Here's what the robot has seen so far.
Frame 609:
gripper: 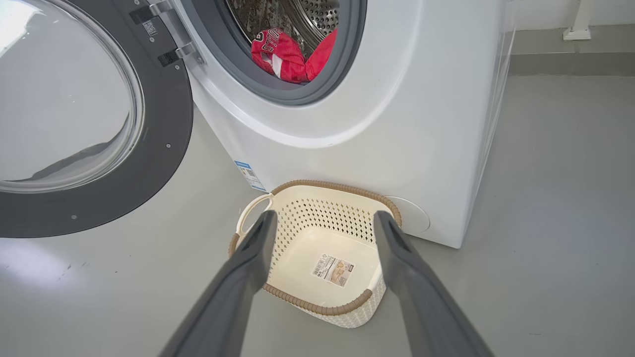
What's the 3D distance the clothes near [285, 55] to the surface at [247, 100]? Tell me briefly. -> The distance is about 0.11 m.
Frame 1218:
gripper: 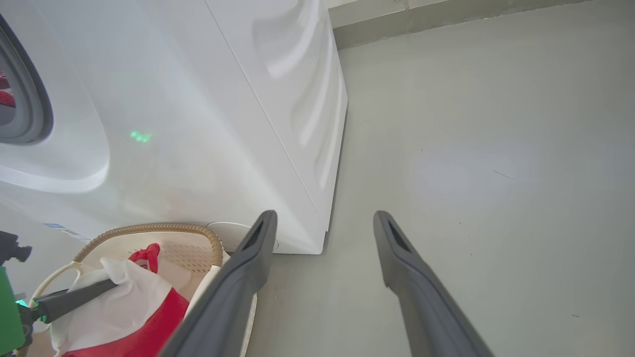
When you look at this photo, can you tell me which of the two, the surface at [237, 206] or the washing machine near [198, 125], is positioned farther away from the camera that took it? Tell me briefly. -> The surface at [237, 206].
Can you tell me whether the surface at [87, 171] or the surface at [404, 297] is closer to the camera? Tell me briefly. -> The surface at [404, 297] is closest.
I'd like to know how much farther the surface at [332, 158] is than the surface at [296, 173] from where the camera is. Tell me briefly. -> My estimate is 0.16 m.
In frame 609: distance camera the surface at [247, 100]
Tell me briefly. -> It's 0.48 m away.
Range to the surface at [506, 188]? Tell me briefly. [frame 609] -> I'd estimate 0.51 m.
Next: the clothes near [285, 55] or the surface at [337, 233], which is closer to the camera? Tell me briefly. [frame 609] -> The clothes near [285, 55] is nearer.
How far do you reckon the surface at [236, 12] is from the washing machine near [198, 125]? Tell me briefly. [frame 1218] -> About 0.09 m.
